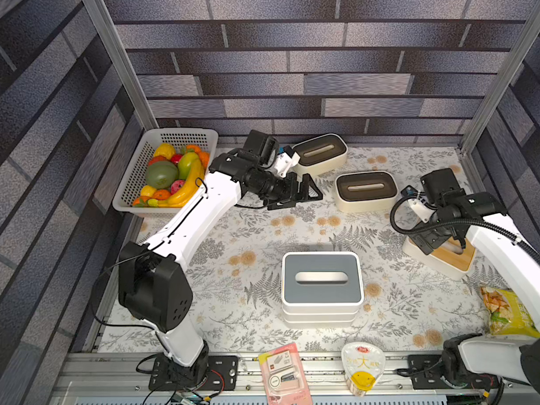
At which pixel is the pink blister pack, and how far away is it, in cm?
(288, 395), 72.3 cm
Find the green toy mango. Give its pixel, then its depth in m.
(162, 174), 1.019 m
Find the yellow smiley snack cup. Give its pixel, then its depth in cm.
(363, 362), 68.9 cm
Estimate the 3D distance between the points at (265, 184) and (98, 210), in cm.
53.3
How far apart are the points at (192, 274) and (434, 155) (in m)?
0.945
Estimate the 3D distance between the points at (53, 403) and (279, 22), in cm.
109.7
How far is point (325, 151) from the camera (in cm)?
115.1
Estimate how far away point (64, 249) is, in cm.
75.9
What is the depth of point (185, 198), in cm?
98.0
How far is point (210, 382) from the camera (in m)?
0.738
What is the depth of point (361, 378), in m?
0.668
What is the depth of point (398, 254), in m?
0.948
